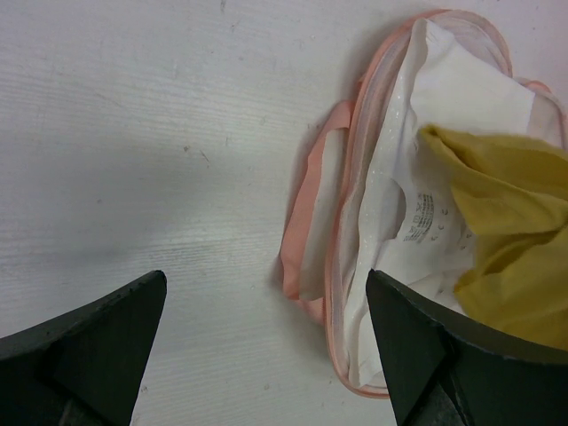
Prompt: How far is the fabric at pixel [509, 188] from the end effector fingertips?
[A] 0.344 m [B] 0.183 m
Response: [B] 0.183 m

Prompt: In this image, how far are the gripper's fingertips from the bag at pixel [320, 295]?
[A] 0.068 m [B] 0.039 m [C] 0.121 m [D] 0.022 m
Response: [C] 0.121 m

